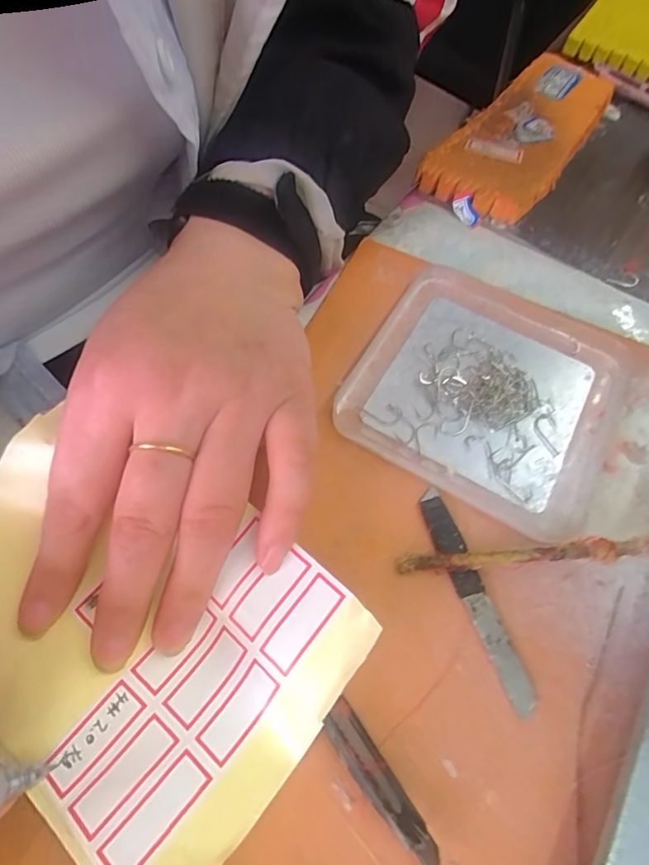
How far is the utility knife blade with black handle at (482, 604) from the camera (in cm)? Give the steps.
Opposite edges: (425, 493), (531, 713)
Real size ≈ 8.9 cm
Size in pixels = √((531 − 425)² + (713 − 493)²) = 244 px
Focal length ≈ 480 px
Depth = focal length × real size / size in pixels = 480 × 8.9 / 244 = 17.5 cm
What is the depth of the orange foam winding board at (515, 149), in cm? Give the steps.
Opposite edges: (442, 203), (584, 68)
Real size ≈ 12.8 cm
Size in pixels = √((584 − 442)² + (203 − 68)²) = 196 px
Depth = focal length × real size / size in pixels = 480 × 12.8 / 196 = 31.3 cm
